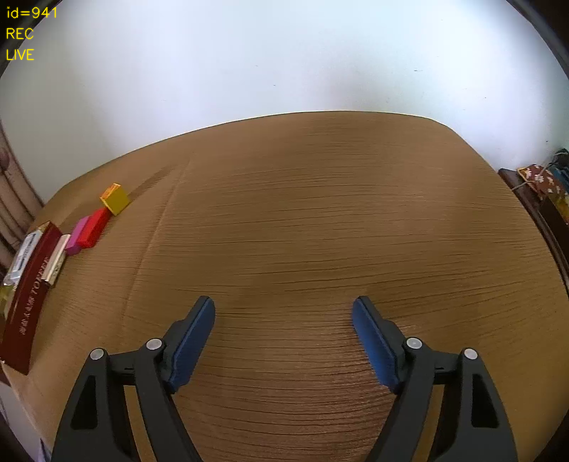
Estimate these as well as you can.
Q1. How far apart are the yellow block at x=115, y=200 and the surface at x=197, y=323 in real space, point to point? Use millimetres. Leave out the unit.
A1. 238

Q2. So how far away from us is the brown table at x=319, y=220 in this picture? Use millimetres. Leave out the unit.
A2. 178

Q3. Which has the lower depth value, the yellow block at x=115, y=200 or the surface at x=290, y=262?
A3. surface at x=290, y=262

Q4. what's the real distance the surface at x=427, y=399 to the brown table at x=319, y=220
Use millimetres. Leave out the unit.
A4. 151

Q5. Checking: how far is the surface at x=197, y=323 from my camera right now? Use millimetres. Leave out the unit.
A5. 91

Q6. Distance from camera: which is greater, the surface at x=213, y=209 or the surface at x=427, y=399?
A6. surface at x=213, y=209

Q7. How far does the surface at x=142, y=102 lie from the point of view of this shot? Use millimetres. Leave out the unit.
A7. 357

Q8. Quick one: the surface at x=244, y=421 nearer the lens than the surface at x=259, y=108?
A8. Yep

